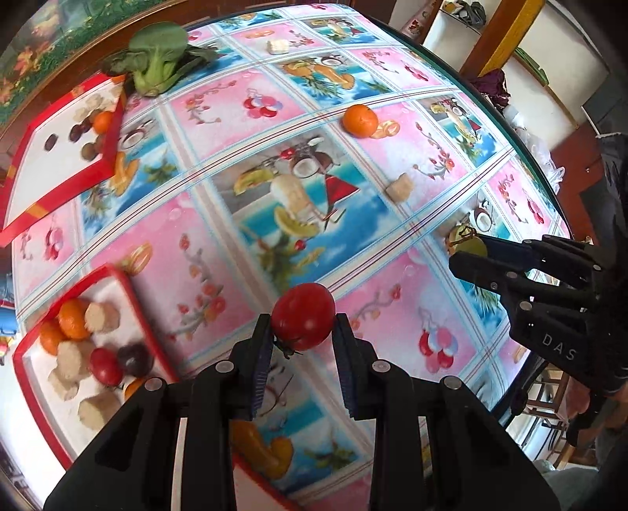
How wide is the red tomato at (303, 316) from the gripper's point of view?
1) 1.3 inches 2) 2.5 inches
1
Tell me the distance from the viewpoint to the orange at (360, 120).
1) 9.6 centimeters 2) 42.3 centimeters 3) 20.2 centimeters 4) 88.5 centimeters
3
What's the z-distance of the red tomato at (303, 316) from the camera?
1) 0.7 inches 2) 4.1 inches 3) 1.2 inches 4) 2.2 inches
2
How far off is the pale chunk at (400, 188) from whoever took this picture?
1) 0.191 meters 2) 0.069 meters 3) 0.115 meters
1
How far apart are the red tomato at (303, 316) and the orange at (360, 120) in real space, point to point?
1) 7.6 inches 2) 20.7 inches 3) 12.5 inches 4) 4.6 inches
1
